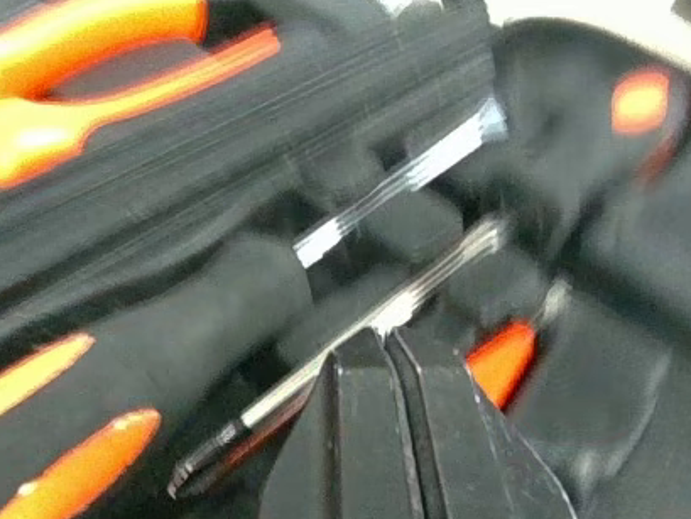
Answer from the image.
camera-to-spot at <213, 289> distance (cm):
11
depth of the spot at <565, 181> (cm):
15
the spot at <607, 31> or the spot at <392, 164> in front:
spot at <392, 164>
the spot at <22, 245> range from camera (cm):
10
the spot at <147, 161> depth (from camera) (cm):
12
